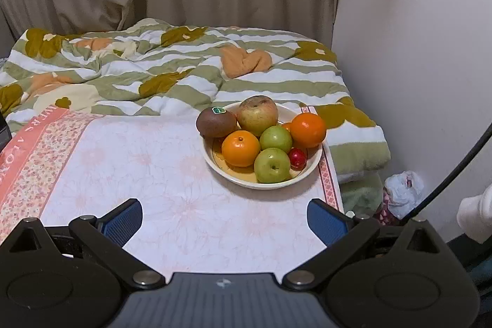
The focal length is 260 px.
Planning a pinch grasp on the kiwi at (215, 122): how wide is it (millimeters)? 63 millimeters
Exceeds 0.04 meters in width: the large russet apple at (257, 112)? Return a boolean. true
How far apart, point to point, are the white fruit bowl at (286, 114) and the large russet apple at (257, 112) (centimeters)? 8.4 centimeters
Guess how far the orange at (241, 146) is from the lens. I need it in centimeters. 38.9 centimeters
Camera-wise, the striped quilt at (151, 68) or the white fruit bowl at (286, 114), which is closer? the white fruit bowl
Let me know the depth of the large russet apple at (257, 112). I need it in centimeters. 42.3 centimeters
